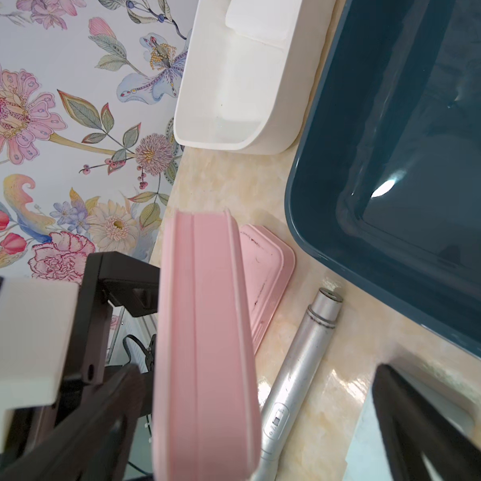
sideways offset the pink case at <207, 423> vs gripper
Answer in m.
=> About 0.014 metres to the left.
